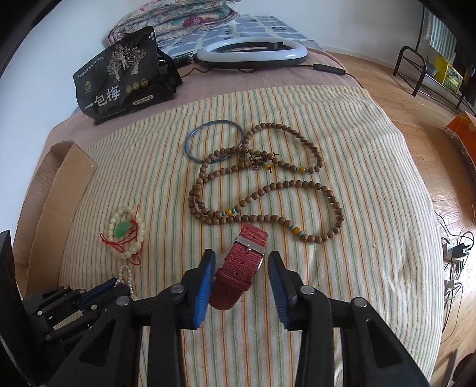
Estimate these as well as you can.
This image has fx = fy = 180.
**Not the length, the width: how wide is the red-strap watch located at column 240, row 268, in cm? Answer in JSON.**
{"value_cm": 1.8}

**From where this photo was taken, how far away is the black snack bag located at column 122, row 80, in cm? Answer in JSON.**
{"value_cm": 22.5}

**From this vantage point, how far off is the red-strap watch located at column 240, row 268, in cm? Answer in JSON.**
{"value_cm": 9.7}

